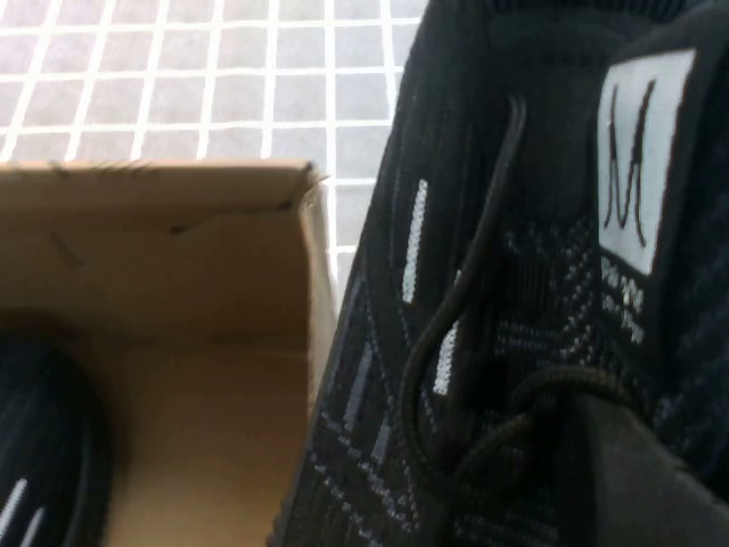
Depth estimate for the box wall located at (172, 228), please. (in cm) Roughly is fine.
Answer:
Around 26 centimeters.
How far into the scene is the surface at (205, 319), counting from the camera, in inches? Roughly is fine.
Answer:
13 inches from the camera.
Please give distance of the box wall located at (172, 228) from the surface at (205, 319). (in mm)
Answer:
approx 71 millimeters
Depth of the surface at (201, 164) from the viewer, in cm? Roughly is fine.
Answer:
The surface at (201, 164) sits about 23 centimeters away.
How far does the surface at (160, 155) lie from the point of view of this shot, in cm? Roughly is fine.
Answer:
42 centimeters from the camera.
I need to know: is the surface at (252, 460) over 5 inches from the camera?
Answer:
Yes.
